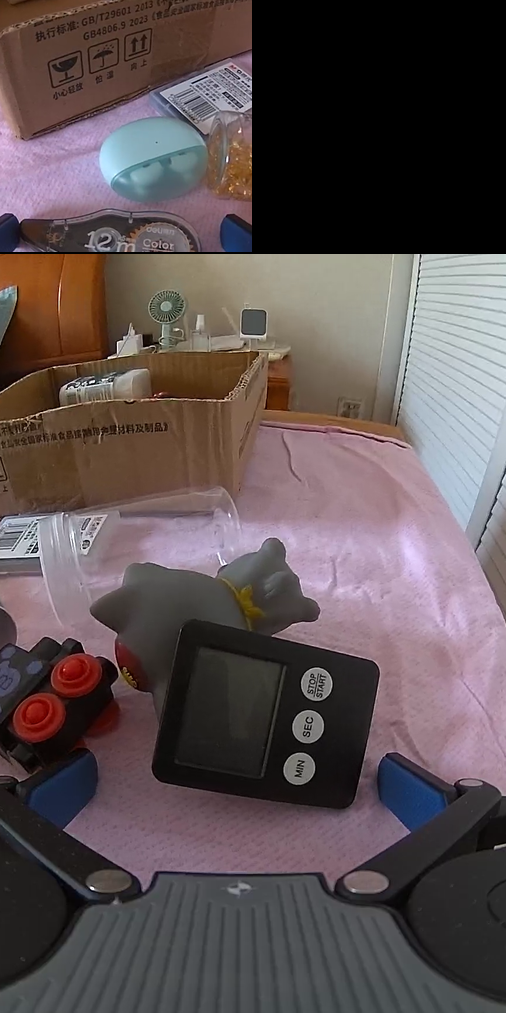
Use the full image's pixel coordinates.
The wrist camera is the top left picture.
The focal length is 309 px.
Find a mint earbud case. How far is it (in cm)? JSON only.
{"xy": [153, 160], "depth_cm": 15.4}
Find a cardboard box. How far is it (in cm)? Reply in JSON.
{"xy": [124, 48], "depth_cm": 17.8}
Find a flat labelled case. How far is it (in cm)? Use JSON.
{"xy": [219, 91], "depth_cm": 20.7}
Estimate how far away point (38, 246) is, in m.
0.129
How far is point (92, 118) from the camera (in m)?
0.202
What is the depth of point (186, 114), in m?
0.192
